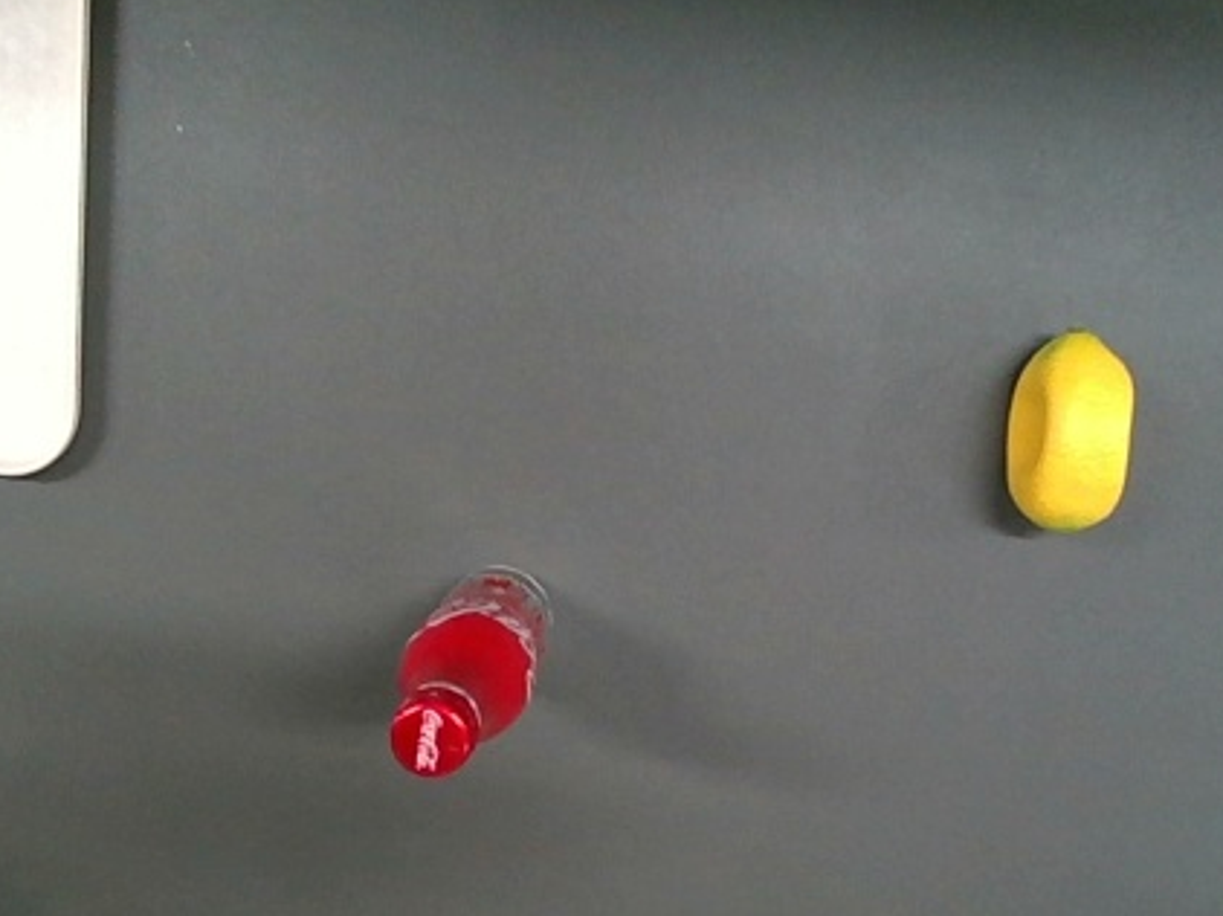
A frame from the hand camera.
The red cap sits 36.1cm from the camera.
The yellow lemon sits 47.0cm from the camera.
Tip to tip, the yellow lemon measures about 8.8cm.
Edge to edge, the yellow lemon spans 5.5cm.
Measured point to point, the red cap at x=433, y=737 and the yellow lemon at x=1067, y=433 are 30.0cm apart.
